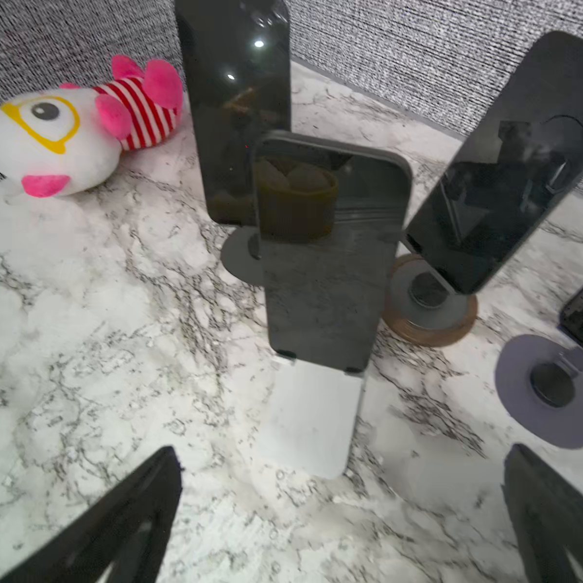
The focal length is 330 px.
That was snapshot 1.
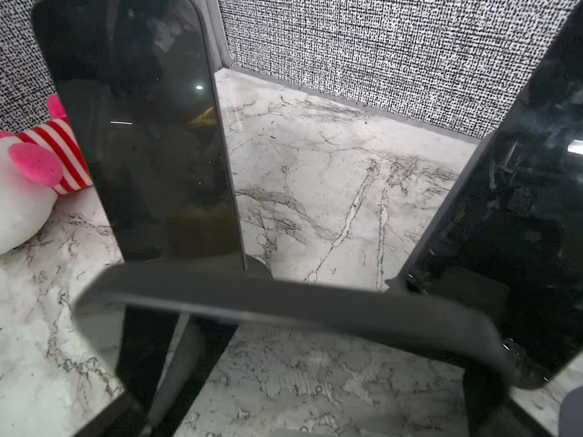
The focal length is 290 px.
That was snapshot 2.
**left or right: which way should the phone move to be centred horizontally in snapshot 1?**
left

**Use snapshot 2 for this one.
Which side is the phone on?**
left

